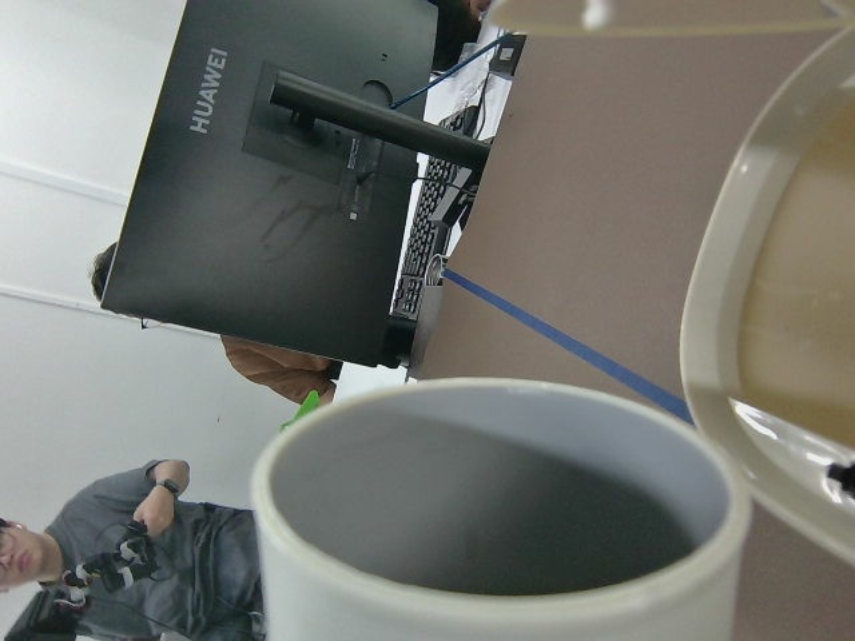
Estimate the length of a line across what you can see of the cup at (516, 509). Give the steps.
Physical size: about 9.0 cm
Opposite edges: (255, 509), (750, 509)
Size in pixels = 750 - 255 = 495 px
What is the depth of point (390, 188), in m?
0.802
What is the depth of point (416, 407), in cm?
14.9
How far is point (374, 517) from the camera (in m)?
0.148
